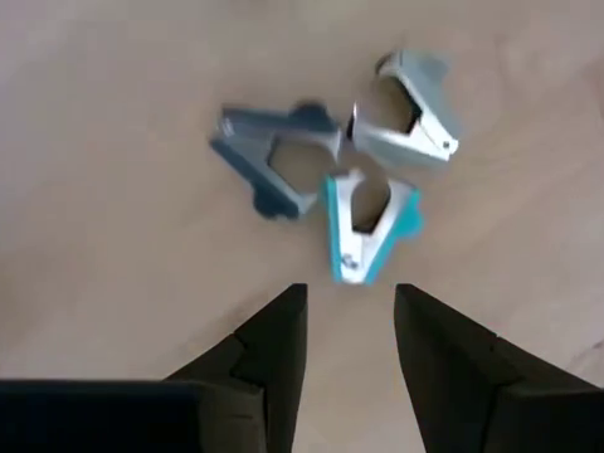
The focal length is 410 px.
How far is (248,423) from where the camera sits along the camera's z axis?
48 mm

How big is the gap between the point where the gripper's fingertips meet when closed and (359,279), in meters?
0.090

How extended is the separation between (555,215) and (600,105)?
0.195ft

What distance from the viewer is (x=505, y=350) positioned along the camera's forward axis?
0.068 meters

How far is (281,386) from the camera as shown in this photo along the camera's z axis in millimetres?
67

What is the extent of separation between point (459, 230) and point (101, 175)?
177 mm

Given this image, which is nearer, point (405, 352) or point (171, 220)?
point (405, 352)

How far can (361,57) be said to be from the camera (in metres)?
0.187

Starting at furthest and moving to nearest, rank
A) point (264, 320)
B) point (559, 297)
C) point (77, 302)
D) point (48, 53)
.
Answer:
point (559, 297) > point (77, 302) > point (48, 53) > point (264, 320)

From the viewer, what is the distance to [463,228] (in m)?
0.209

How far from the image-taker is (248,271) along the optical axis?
20.3 cm

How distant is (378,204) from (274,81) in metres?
0.075

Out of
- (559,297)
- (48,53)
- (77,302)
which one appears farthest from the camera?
(559,297)

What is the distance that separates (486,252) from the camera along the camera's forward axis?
213 millimetres

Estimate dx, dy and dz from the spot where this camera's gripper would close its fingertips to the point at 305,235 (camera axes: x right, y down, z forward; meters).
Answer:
(-0.011, -0.015, 0.093)

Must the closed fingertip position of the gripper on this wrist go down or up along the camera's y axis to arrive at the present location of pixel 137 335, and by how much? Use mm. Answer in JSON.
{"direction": "down", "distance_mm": 34}

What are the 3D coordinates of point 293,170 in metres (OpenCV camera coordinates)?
(-0.004, -0.026, 0.194)

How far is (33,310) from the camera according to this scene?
0.197 meters

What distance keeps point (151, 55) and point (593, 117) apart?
8.51 inches

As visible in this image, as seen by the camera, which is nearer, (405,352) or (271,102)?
(405,352)

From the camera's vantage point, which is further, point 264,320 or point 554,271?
point 554,271

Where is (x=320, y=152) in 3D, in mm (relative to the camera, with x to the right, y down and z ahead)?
(9, -35, 194)

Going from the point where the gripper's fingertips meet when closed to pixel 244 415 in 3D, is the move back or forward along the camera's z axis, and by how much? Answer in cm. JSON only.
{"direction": "back", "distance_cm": 6.3}

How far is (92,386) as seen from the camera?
0.035 m

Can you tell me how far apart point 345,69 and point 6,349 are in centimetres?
21.1

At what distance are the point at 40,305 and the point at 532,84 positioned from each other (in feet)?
0.860

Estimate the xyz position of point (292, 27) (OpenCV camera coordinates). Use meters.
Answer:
(-0.004, -0.089, 0.182)
